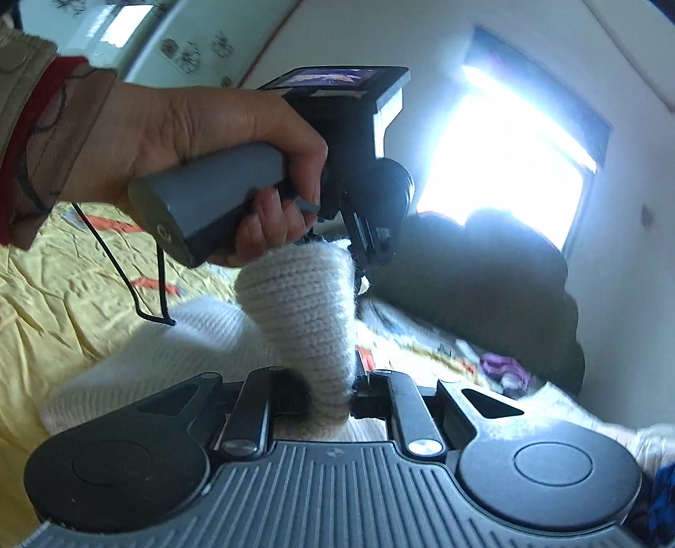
point [312, 51]/point [567, 415] farther from lens: Point [312, 51]
point [466, 327] z distance from camera: 1.65 metres
camera range to point [587, 251]: 1.59 metres
